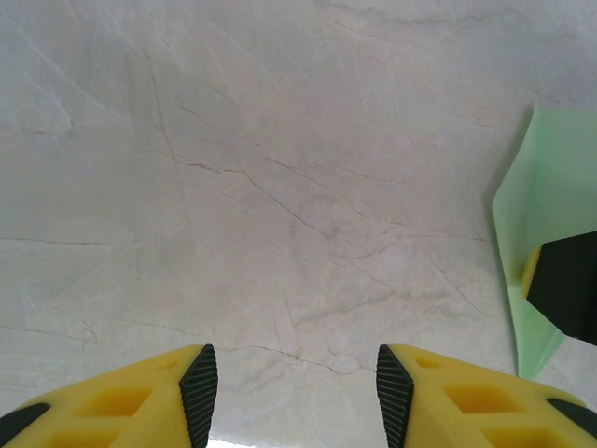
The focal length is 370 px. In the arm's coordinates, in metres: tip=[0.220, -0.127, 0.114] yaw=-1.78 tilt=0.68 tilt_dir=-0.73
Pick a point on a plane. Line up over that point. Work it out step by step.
Plane: at (546, 206)
Where the gripper would land: (221, 318)
Gap right in the picture ≈ 0.239 m
Gap up in the picture ≈ 0.068 m
Picture right, in the arm's axes = (cos(yaw), sin(yaw)) = (cos(-1.78), sin(-1.78)) = (-0.208, -0.978)
Picture up, in the arm's axes = (-sin(yaw), cos(yaw)) = (0.978, -0.208)
Move = gap right × picture right + gap up × picture up = 0.239 × (-0.208, -0.978) + 0.068 × (0.978, -0.208) = (0.017, -0.248) m
Target = tip + move = (0.220, -0.127) + (0.017, -0.248) = (0.237, -0.375) m
Length of the move = √(0.017² + (-0.248)²) = 0.249 m
Lined up already (within 0.02 m)? 0.249 ≥ 0.02, so no
